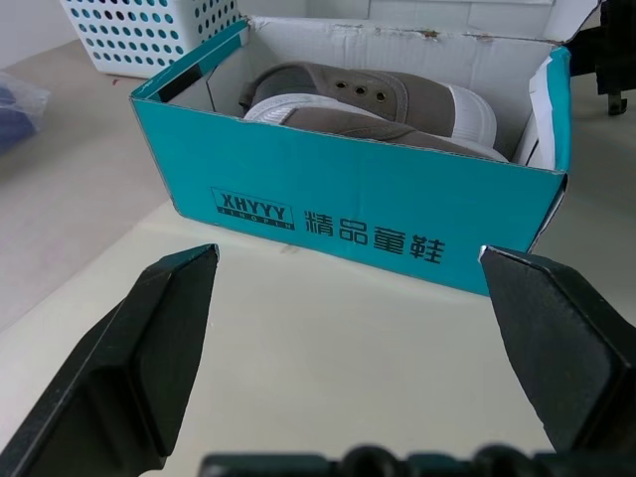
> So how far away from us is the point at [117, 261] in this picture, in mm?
In this image, the depth of the point at [117, 261] is roughly 255 mm.
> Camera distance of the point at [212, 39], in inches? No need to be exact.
The point at [212, 39] sits 10 in from the camera.
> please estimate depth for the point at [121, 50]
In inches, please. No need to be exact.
From where the picture was taken, the point at [121, 50] is about 16 in away.
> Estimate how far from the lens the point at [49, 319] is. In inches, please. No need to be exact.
The distance between the lens and the point at [49, 319] is 9 in.
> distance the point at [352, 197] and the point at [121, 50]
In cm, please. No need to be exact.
The real-world distance between the point at [352, 197] and the point at [121, 50] is approximately 35 cm.
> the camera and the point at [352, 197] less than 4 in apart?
no
